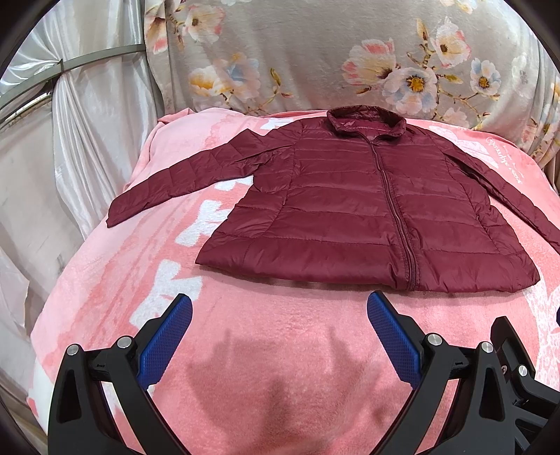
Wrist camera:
closest to cam between point column 157, row 219 and point column 197, row 92? point column 157, row 219
Given the dark red quilted puffer jacket at column 350, row 207 and the pink blanket at column 280, row 350, return the one closer to the camera. the pink blanket
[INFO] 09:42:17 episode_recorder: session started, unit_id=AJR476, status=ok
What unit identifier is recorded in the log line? AJR476
what is distance between the pink blanket at column 280, row 350 and the dark red quilted puffer jacket at column 350, row 207 roughly 219 millimeters
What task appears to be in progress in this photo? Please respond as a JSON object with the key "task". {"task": "handling or folding a garment laid out on a bed"}
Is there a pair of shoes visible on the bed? No, there are no shoes visible on the bed.
From the camera's point of view, which is nearer: point column 416, row 238 or point column 308, row 96? point column 416, row 238
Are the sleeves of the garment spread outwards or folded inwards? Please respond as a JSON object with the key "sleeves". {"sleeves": "spread outwards"}
